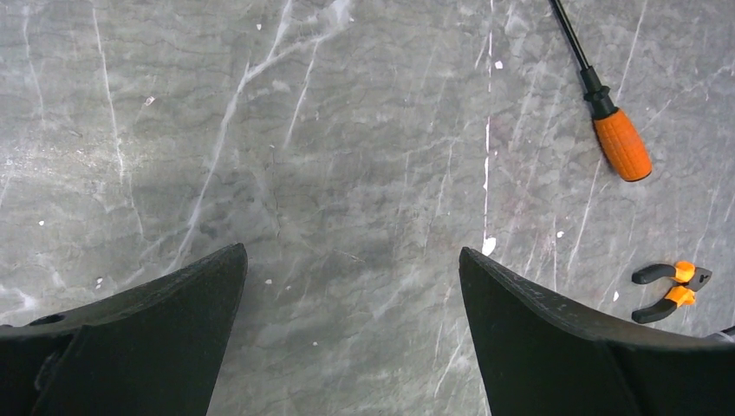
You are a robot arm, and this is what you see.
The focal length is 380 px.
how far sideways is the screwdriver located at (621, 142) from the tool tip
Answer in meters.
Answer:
0.213 m right
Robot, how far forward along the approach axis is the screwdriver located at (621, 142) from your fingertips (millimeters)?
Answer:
156 mm
